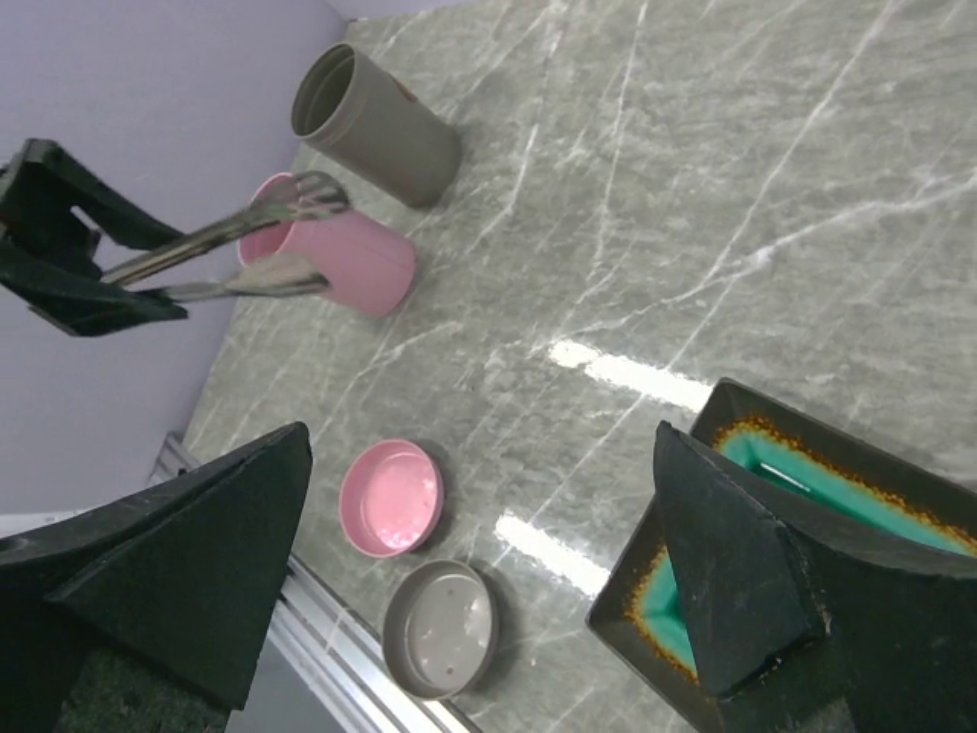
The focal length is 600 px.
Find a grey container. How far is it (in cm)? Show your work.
Location: (354, 113)
Edges: (304, 78), (454, 178)
Size in the image = √((454 − 304)² + (178 − 78)²) = 180 px
True size ≈ 18.7 cm
Depth = focal length × true size ÷ size in the image = 600 × 18.7 ÷ 180 = 62.3 cm
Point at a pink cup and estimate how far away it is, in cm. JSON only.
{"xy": [364, 260], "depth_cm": 62.7}
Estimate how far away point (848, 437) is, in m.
0.360
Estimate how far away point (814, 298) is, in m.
0.418
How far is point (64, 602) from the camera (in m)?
0.067
